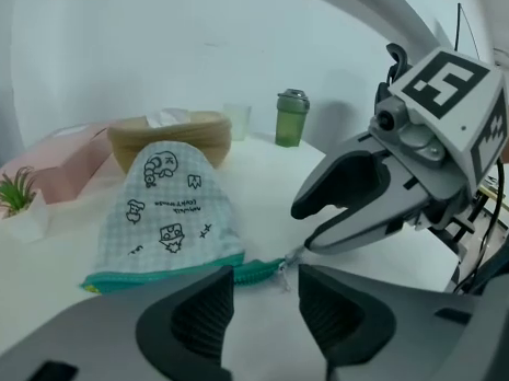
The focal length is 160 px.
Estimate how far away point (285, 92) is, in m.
0.401
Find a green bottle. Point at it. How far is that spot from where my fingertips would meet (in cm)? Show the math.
Where the fingertips would meet: at (276, 260), depth ≈ 11.0 cm
Green bottle: at (292, 104), depth ≈ 38.6 cm
Forward = object depth - fingertip depth = 38.6 - 11.0 = 27.6 cm
Right of the fingertips ≈ 6.2 cm
Down from the fingertips ≈ -25.5 cm
Straight-line distance = √(forward² + right² + down²) = √(27.6² + 6.2² + (-25.5)²) = 38.1 cm
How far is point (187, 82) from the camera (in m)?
0.462
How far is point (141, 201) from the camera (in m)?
0.145
